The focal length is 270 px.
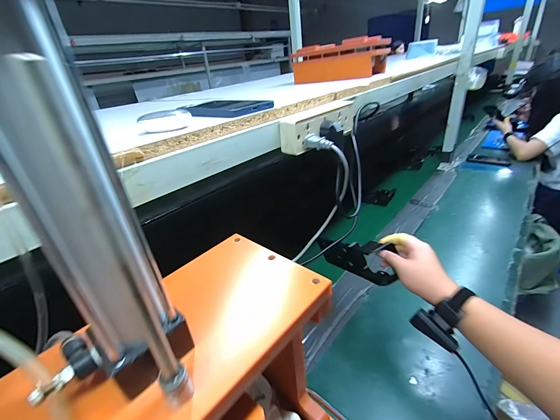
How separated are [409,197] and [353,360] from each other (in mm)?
737

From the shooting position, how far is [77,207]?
0.124 meters

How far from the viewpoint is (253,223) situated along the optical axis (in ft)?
4.955

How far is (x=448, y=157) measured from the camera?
132.6 centimetres

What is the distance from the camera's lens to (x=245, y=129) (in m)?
0.362

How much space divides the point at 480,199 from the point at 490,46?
63.63 inches

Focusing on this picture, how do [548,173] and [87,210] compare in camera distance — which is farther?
[548,173]

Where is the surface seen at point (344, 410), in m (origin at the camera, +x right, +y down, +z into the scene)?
(0.106, 0.330, 0.459)

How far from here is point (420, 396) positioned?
47.6 cm

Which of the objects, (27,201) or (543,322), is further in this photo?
(543,322)

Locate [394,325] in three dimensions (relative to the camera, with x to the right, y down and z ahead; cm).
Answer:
(23.7, 23.9, 57.5)

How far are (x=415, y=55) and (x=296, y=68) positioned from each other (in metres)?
1.051

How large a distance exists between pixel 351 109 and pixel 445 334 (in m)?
0.393

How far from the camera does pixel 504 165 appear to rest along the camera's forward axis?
1.353 meters

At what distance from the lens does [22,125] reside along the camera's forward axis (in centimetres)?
10.2

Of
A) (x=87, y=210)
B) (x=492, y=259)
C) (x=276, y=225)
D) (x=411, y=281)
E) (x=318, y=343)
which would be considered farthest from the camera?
(x=276, y=225)

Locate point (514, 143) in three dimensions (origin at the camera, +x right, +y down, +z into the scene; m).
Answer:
(1.128, -0.319, 1.331)

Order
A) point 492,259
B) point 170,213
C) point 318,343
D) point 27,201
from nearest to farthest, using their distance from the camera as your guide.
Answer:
point 27,201 < point 318,343 < point 492,259 < point 170,213

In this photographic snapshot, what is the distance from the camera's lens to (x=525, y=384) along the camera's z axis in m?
0.348

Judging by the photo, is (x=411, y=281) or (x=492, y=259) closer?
(x=411, y=281)

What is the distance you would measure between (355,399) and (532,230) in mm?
1436

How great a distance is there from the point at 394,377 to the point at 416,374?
0.040 meters

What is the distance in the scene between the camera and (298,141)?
400 millimetres
